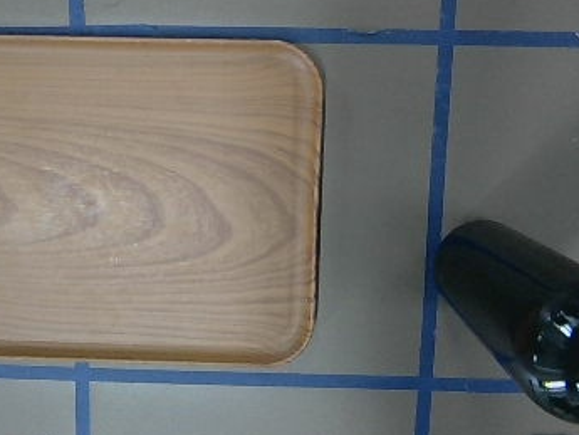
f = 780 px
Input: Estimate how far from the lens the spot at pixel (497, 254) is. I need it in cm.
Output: 47.1 cm
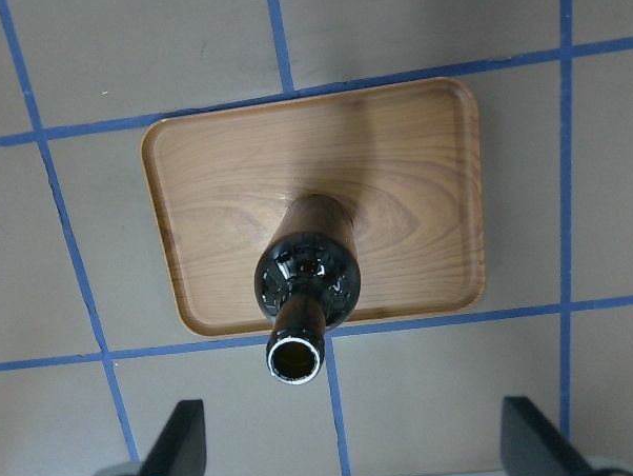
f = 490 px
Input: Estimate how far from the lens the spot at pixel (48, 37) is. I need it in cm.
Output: 44.4 cm
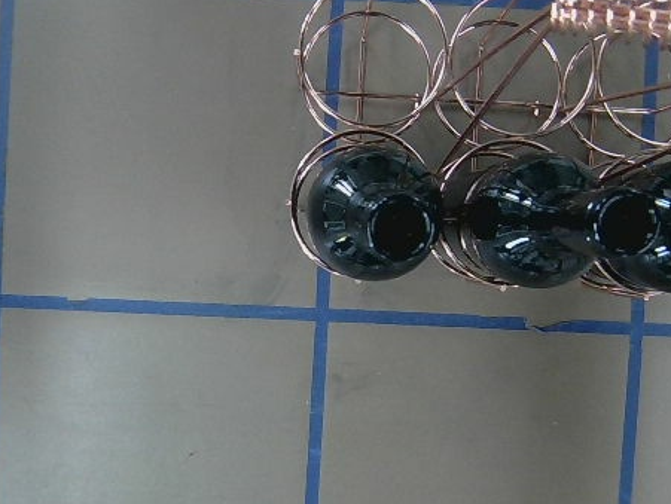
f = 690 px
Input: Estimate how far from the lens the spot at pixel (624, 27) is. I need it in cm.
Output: 20.3 cm
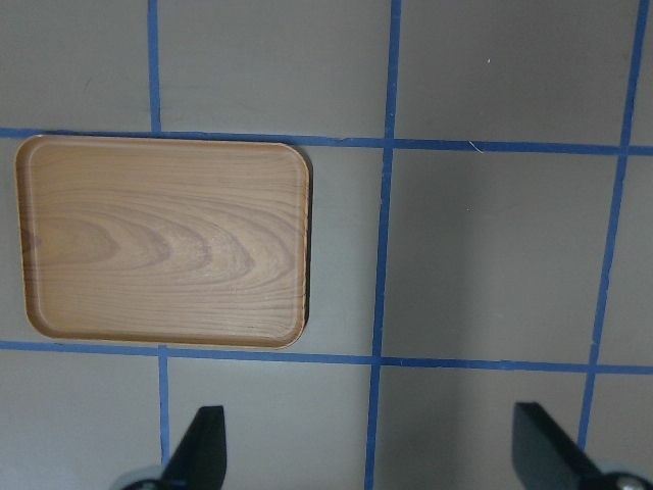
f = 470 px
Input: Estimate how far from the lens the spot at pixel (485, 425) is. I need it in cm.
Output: 54.4 cm
